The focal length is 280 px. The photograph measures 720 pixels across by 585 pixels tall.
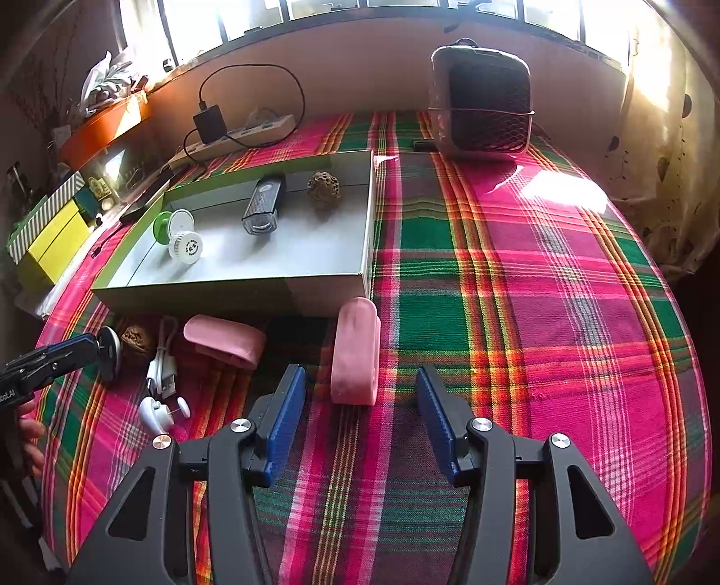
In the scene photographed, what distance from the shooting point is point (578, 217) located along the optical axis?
0.189 m

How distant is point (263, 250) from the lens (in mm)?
199

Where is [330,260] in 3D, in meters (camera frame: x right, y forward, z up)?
(-0.018, 0.183, 0.027)

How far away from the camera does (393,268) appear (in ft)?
0.567

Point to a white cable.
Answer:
(159, 365)

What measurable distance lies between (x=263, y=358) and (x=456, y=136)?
0.869ft

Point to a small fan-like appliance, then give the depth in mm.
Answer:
(482, 99), 197 mm

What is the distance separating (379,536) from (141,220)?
0.326m

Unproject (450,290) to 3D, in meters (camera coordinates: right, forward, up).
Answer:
(0.054, 0.157, 0.007)

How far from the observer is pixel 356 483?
0.101 metres

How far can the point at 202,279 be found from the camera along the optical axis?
190 millimetres

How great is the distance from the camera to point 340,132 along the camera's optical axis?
364 millimetres

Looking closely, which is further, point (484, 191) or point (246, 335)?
point (484, 191)

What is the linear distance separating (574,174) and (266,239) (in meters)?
0.369

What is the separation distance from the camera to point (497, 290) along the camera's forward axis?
0.153 metres

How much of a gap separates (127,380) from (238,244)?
0.141 m

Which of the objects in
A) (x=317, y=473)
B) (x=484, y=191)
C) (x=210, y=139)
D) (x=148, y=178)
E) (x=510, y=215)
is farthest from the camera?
(x=148, y=178)

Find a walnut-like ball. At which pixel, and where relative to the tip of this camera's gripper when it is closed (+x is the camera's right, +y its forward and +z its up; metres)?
(134, 340), offset (-0.147, 0.007, 0.011)

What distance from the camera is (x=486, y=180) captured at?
0.765 feet

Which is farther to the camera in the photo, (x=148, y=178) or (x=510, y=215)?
(x=148, y=178)
